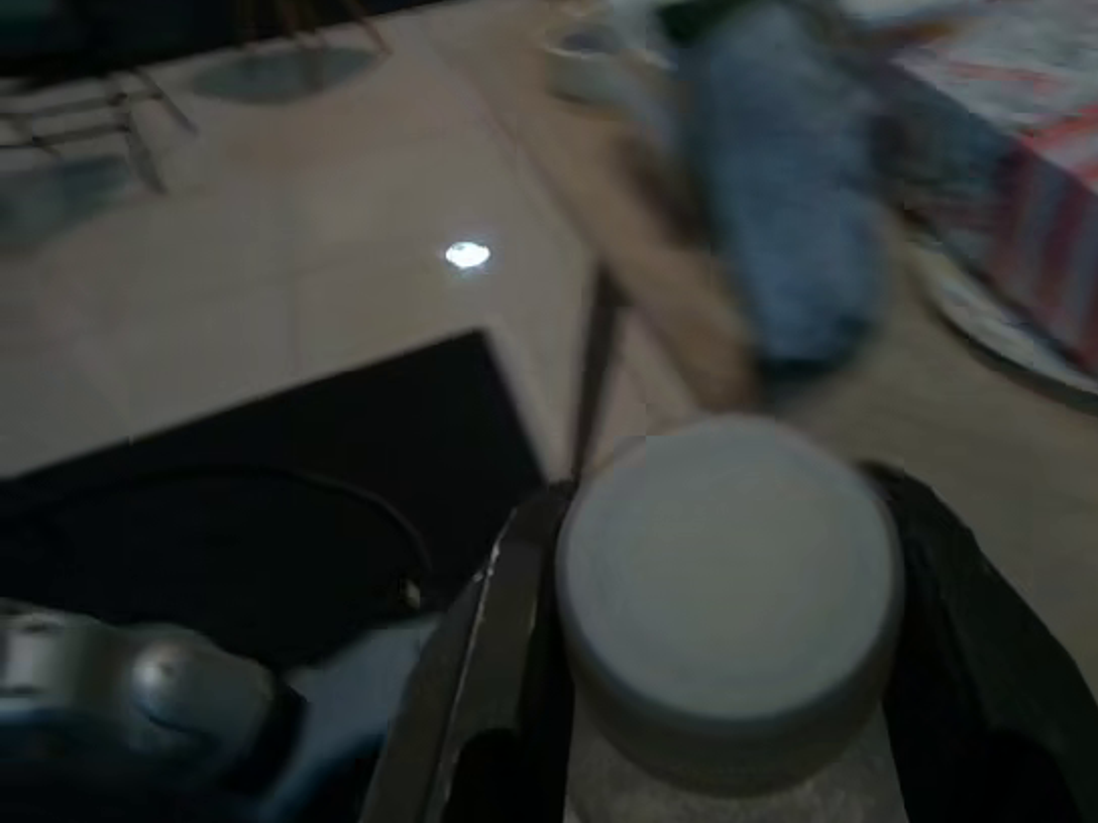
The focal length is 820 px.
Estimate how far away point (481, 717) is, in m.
0.063
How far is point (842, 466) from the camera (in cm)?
8.5
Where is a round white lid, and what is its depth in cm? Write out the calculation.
Location: (729, 581)
Opposite edges: (561, 609), (895, 539)
Size in the image = sqrt((895 - 561)^2 + (609 - 539)^2) = 341 px
Physical size: about 3.3 cm
Distance = focal length * physical size / size in the image = 820 * 3.3 / 341 = 7.9 cm
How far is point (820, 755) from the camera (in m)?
0.074
